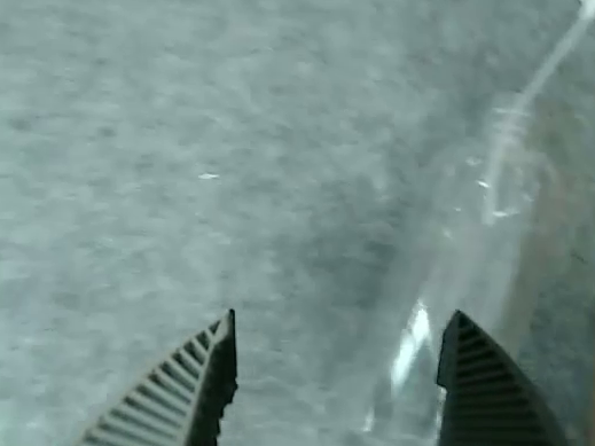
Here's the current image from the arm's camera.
Query: how far away is the surface at (x=511, y=30) from the camera in this shot
In m, please. Leave out the unit.
Result: 0.200
Query: how far away is the surface at (x=392, y=179) from the camera in this shot
In m, please. Leave out the unit.
Result: 0.193
Query: how far away is the surface at (x=469, y=117) from the camera in this shot
In m, please. Leave out the unit.
Result: 0.195
